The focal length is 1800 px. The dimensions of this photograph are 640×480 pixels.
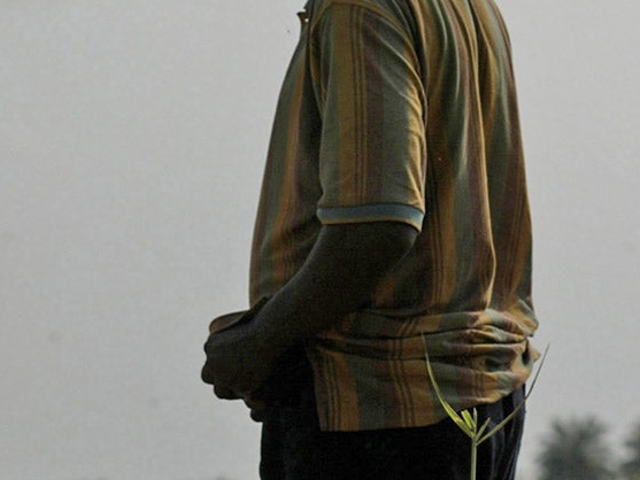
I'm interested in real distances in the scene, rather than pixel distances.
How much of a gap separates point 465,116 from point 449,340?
354 millimetres

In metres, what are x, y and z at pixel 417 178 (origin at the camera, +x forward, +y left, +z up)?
(2.65, -0.14, 0.09)

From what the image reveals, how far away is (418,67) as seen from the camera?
2.73 m

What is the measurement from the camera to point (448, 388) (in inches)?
108

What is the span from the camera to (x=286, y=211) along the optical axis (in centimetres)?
278

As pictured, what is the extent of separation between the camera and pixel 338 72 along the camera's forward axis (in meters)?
2.65

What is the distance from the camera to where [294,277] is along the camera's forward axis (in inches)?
106

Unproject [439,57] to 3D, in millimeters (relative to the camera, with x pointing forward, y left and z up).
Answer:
(2779, -185, 282)

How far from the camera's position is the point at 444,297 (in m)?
2.77

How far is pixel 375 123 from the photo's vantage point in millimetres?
2621

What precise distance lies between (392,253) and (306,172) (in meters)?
0.23

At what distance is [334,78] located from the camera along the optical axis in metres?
2.65

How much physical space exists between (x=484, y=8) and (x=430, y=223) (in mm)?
428

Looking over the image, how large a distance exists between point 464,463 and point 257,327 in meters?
0.39

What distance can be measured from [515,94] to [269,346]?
0.68 metres

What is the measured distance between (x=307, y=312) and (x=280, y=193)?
0.23 meters

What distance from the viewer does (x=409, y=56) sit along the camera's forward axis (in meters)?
2.69

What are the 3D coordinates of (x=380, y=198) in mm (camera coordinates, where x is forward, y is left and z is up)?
(2604, -88, 61)
